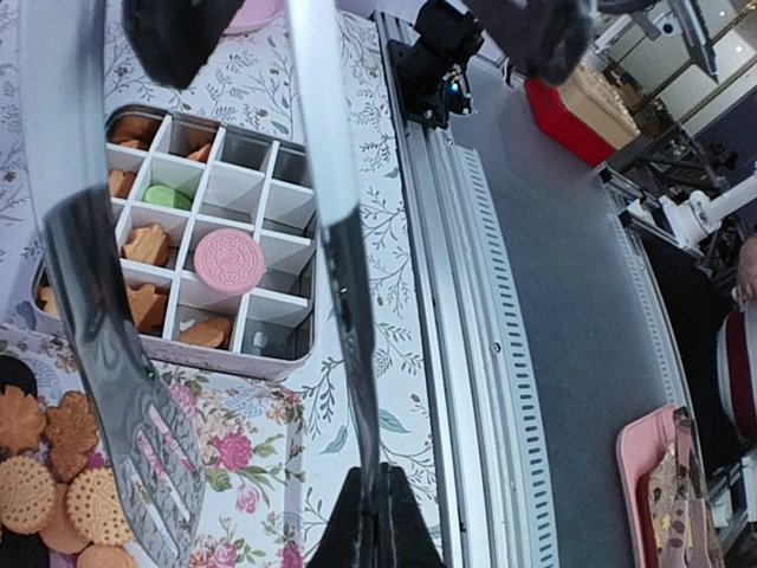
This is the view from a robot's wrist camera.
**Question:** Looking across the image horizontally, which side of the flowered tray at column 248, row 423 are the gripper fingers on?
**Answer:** Right

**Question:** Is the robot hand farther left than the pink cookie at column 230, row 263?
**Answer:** No

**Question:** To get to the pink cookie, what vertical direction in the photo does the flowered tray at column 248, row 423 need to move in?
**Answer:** Up

